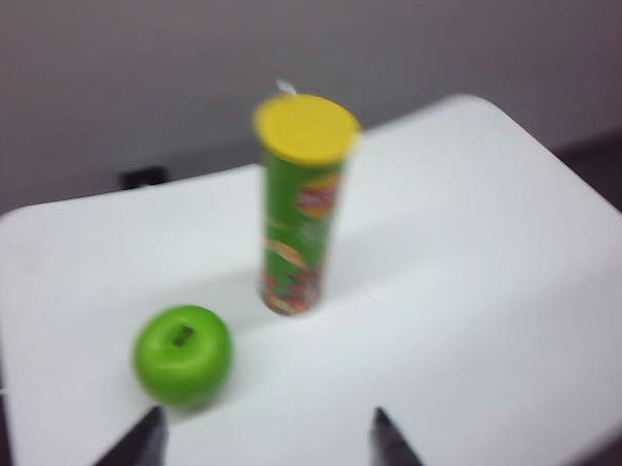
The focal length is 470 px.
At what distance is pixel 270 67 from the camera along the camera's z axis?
0.909 m

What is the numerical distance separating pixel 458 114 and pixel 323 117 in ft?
1.482

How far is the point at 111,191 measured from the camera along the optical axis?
0.958 m

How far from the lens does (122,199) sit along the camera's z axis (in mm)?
540

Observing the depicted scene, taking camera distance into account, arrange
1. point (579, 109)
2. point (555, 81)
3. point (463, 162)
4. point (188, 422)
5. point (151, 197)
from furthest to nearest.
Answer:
point (579, 109), point (555, 81), point (463, 162), point (151, 197), point (188, 422)

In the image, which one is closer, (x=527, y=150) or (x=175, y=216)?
(x=175, y=216)

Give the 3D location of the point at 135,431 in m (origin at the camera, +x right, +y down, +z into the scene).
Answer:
(-0.032, 0.036, 0.086)

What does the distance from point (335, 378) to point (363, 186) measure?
0.258 m

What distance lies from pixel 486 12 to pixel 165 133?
2.445ft

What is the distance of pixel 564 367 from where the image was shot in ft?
1.493

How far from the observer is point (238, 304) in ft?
1.529

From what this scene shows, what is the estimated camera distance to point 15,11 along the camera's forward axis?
654mm

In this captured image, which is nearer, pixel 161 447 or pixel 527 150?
pixel 161 447

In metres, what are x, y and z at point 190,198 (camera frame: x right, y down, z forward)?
(-0.141, -0.040, 0.551)

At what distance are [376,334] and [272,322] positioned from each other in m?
0.102

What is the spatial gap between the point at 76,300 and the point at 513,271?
0.459 metres

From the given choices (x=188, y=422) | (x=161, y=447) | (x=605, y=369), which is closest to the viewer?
(x=161, y=447)

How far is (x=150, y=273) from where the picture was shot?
18.90 inches

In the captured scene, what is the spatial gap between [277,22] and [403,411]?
27.63 inches

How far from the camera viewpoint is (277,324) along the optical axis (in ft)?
1.493

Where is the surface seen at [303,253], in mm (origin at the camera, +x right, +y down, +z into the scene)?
(-6, 17, 388)

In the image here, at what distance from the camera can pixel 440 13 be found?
0.994 m

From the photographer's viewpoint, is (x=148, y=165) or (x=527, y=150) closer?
(x=527, y=150)
